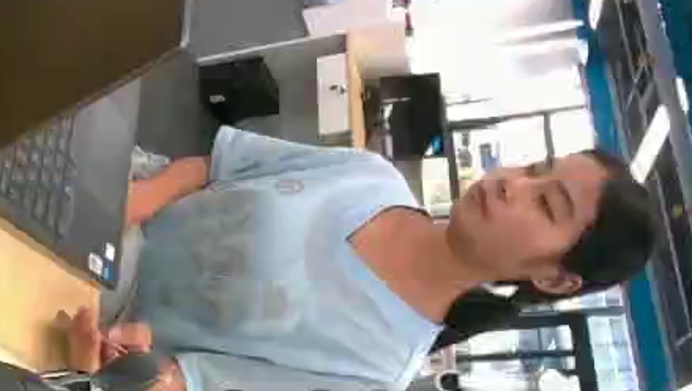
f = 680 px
Question: Does point <57, 325> sit beyond the 30 cm mark from the camera? (Y/N)
Answer: Y

Question: Distance, point <107, 256> to point <219, 216>?
Answer: 28.2 cm

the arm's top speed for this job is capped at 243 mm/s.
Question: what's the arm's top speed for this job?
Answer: the top speed is 243 mm/s.

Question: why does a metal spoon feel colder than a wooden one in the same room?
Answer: metal conducts heat away from your hand faster than wood does.

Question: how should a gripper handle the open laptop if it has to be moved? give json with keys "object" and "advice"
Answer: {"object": "laptop", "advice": "close the lid gently first, then hold it by the base and keep it level without pressing on the screen"}

Question: Find the depth of the person at <282, 262>.
Answer: 91.2 cm

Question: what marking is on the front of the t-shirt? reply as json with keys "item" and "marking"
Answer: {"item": "t-shirt", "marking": "large faded grey print"}

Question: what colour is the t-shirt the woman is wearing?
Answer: the t-shirt is light blue.

Question: how far between point <289, 126> and the person at <282, 262>
Answer: 253.4 cm

